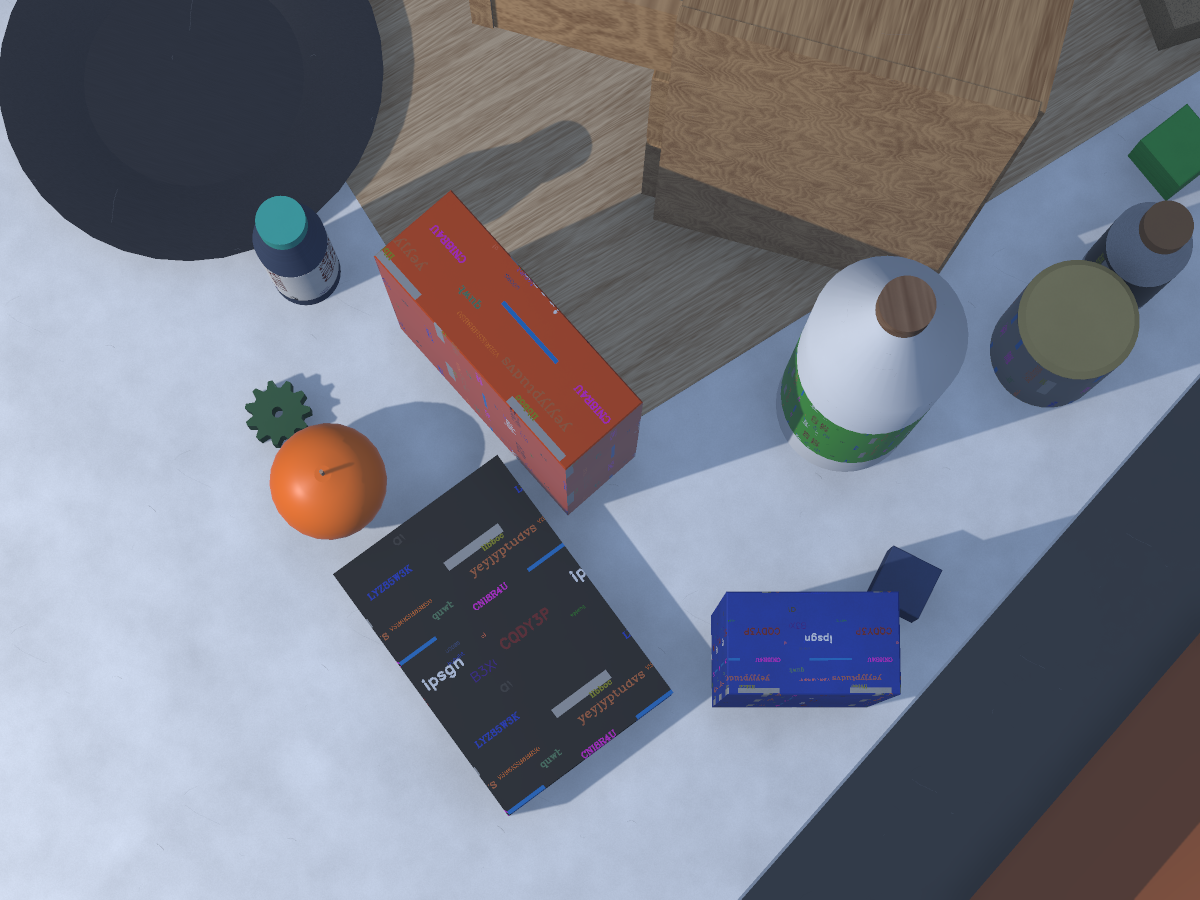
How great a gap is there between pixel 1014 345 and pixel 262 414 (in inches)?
18.74

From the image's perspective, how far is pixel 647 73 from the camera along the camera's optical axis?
1.589 metres

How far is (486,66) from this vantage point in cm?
158.9

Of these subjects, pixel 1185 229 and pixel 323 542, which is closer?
pixel 1185 229

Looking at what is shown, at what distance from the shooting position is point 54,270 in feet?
5.144

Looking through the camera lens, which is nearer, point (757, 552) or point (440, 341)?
point (440, 341)

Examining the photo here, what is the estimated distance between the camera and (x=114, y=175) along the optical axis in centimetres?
156.8

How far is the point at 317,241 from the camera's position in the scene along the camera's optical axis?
4.807 ft

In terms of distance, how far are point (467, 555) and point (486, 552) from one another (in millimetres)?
12

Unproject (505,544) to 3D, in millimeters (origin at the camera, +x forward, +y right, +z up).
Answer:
(1513, -59, -59)

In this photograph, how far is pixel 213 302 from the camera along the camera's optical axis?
5.136 ft

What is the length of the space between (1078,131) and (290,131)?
0.518 metres

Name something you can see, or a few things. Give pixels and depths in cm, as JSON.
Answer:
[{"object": "bottle", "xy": [295, 251], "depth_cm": 145.2}, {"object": "can", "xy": [1064, 333], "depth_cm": 145.4}]

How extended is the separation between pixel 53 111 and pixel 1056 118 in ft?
2.158

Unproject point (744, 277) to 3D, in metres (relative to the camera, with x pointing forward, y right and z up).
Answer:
(1.569, 0.094, 0.112)

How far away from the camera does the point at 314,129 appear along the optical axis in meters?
1.572

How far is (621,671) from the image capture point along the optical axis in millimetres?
1501

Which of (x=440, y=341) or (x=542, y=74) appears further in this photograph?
(x=542, y=74)
